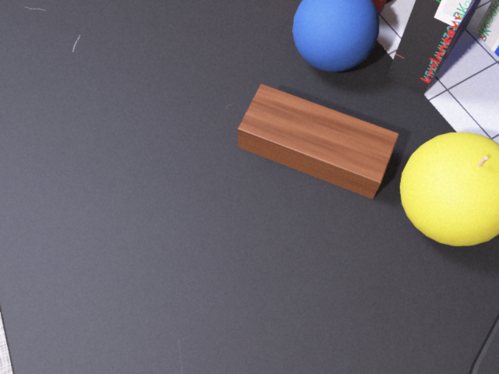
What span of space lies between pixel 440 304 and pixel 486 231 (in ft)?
0.207

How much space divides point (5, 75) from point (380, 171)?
1.019 ft

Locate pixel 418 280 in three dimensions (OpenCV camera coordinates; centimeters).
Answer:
(11.7, 6.4, 37.8)

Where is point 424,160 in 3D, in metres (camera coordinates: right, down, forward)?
(0.112, -0.017, 0.351)

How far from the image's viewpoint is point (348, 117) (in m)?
0.398

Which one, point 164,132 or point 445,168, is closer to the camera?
point 445,168

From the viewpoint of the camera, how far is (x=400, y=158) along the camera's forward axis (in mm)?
417

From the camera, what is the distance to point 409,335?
1.190 feet

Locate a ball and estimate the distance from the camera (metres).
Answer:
(335,33), 0.396 metres

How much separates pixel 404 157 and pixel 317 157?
0.255 feet

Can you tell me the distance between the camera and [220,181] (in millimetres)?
410

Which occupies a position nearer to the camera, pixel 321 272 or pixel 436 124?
pixel 321 272

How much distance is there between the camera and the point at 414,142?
42.2cm

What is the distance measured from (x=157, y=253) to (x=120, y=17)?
21.8 centimetres

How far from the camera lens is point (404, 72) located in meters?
0.431

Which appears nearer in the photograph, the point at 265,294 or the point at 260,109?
the point at 265,294

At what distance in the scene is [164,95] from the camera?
0.441 meters

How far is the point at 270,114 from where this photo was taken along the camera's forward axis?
1.308 ft
